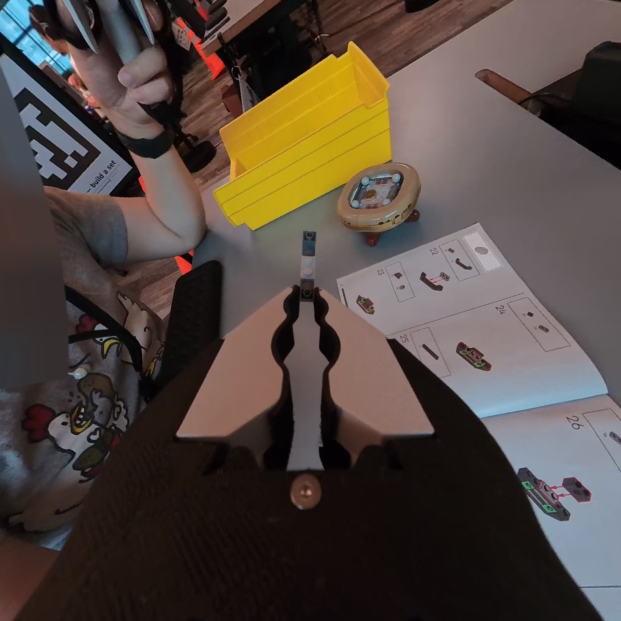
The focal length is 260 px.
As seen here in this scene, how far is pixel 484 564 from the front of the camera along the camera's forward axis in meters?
0.041

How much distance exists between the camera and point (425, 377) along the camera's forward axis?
0.261 ft

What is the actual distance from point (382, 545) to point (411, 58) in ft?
8.909

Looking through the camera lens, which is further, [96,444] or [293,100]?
[293,100]

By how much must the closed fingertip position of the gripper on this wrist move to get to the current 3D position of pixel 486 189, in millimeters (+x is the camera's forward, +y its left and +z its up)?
(161, -214, 133)

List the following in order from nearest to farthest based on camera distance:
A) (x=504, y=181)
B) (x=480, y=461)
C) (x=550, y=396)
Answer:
1. (x=480, y=461)
2. (x=550, y=396)
3. (x=504, y=181)

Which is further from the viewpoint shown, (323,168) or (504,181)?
(323,168)

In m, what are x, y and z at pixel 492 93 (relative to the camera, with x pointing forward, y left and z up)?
(0.384, -0.268, 0.319)

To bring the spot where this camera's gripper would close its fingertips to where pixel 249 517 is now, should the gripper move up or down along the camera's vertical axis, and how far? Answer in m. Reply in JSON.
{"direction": "down", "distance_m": 0.050}

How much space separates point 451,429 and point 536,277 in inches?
10.32

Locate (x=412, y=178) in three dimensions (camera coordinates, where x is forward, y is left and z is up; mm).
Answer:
(300, -117, 152)

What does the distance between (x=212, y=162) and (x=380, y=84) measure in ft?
9.047

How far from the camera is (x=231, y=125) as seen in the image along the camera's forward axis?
20.04 inches

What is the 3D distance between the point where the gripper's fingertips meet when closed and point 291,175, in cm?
31.6

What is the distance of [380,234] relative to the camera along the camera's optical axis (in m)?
0.347

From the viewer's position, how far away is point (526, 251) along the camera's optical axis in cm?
26.1

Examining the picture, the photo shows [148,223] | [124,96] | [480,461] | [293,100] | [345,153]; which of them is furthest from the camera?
[293,100]

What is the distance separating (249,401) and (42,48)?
7.085 meters

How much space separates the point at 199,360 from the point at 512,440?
23.8 cm

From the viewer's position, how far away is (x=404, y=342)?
0.268m

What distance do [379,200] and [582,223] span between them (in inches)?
7.76

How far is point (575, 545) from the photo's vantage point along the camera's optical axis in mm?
165

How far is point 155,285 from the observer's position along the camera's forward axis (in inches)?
77.42

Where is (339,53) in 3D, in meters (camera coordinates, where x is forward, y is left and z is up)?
(2.448, -0.272, 2.411)

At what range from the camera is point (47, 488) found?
0.275 meters

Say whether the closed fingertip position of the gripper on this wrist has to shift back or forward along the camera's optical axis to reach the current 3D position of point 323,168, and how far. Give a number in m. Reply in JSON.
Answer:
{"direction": "forward", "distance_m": 0.248}

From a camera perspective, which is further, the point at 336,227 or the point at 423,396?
the point at 336,227
